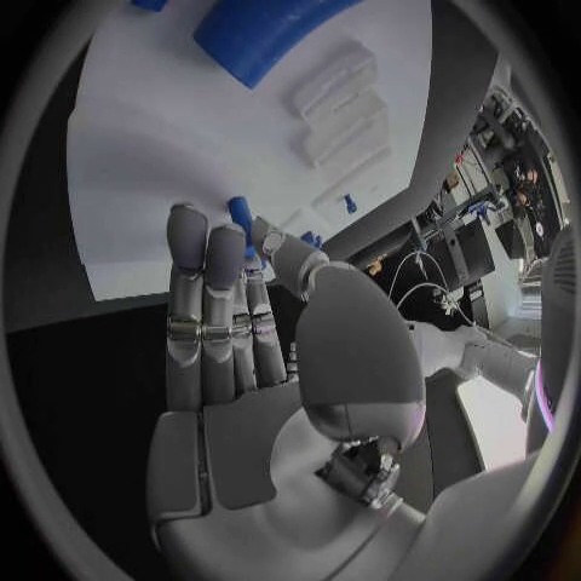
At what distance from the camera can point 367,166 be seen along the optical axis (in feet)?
0.51

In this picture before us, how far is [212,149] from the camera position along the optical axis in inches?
3.37

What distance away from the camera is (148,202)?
0.288 feet

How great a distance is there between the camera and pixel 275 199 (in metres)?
0.16

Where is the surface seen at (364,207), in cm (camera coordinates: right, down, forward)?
(14.1, -11.8, 25.6)

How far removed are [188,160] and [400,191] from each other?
1.141 ft

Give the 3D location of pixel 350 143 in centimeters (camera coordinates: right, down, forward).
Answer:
(6.0, -10.9, 12.1)

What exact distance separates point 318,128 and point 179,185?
0.363 feet

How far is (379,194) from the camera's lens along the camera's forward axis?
0.23 meters

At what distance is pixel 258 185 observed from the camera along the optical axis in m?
0.14

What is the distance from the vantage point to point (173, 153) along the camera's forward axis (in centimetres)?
7.2

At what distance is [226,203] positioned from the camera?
0.447 ft

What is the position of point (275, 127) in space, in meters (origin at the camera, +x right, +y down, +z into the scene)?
(-0.007, -0.090, 0.091)

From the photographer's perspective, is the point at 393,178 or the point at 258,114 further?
the point at 393,178

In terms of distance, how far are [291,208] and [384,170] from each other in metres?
0.14

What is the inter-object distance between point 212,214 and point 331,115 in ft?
0.40

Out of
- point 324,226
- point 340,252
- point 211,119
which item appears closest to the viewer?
point 211,119

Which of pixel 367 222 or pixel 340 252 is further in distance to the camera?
pixel 340 252

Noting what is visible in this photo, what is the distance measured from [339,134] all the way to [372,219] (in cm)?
29.3

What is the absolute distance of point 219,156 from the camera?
0.09 meters

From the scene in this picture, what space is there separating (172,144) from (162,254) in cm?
10.9

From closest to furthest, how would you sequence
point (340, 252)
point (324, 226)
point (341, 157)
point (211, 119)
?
point (211, 119) → point (341, 157) → point (324, 226) → point (340, 252)

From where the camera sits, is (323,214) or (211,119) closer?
(211,119)
